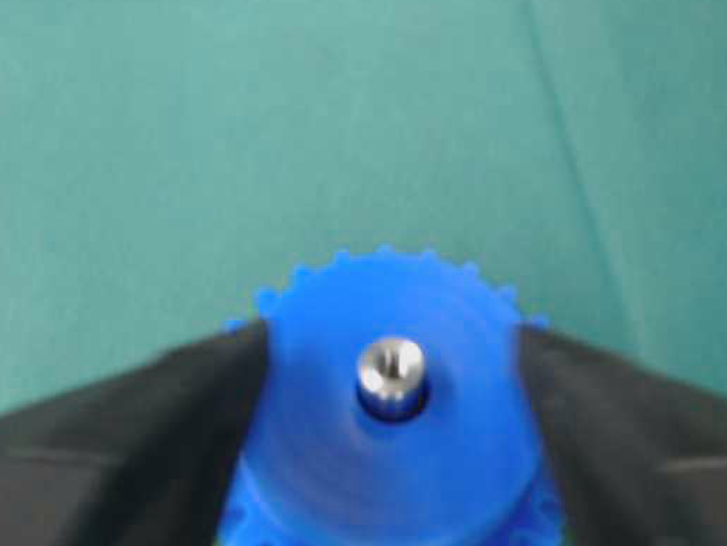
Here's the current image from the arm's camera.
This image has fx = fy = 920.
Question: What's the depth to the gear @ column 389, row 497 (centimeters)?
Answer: 16.0

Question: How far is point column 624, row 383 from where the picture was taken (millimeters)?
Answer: 117

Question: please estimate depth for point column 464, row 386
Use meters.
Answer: 0.171

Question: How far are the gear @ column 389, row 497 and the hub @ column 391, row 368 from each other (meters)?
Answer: 0.023

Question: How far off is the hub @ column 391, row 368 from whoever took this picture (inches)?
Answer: 6.6

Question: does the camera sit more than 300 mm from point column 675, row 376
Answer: no

